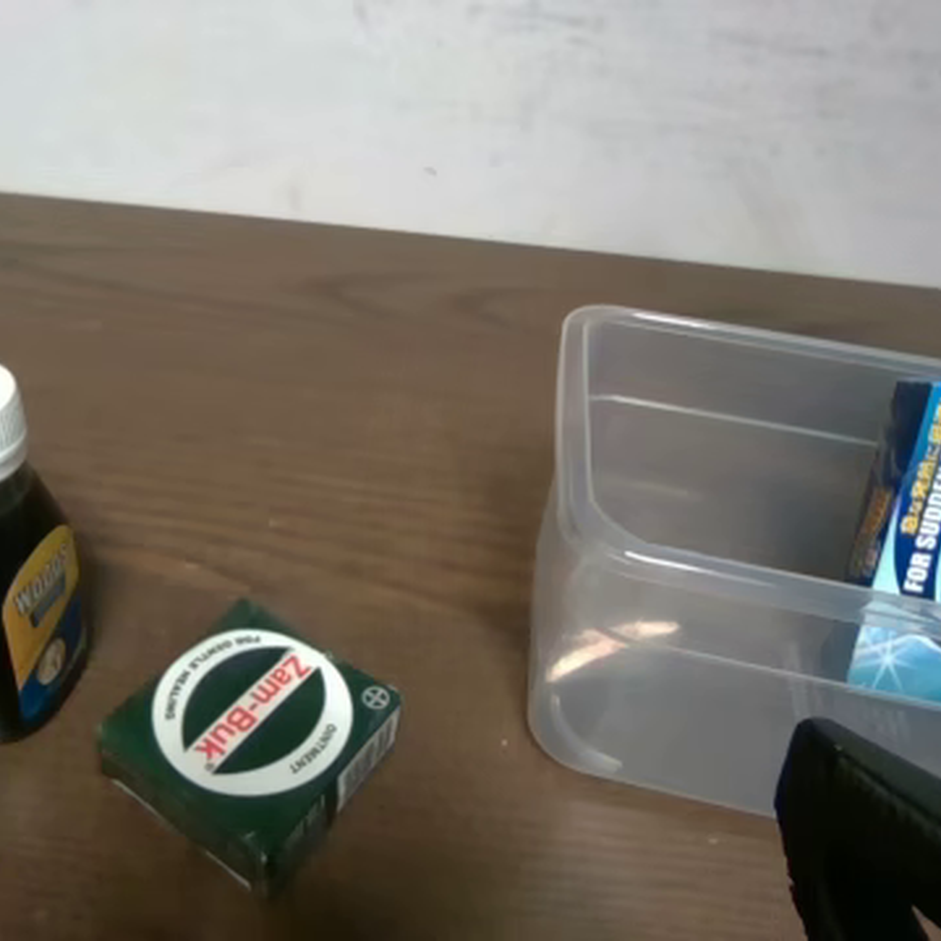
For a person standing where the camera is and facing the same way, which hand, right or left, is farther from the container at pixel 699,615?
left
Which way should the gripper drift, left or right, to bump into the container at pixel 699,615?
right
